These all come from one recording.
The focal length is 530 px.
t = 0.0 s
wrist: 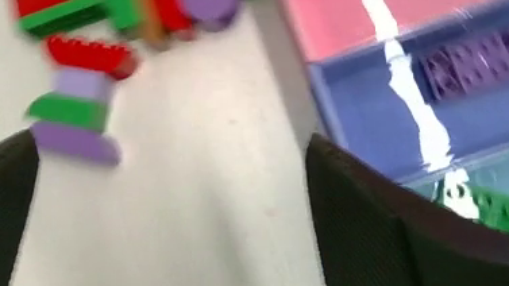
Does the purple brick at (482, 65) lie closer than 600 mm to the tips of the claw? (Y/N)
Y
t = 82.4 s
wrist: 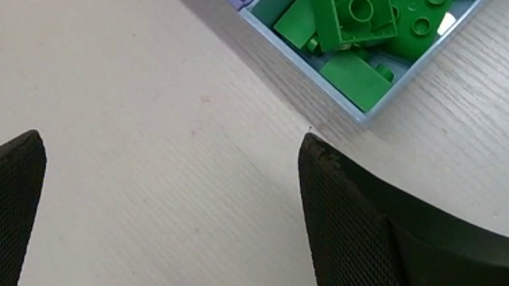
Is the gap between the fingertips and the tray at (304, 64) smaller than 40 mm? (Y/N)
N
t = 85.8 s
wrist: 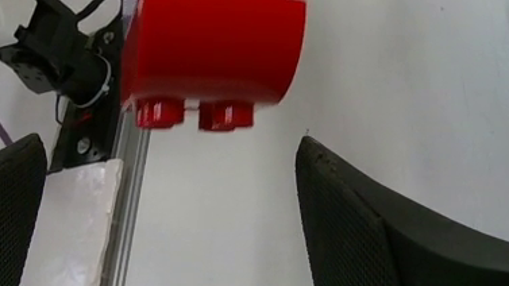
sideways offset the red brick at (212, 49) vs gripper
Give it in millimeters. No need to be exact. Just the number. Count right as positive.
+10
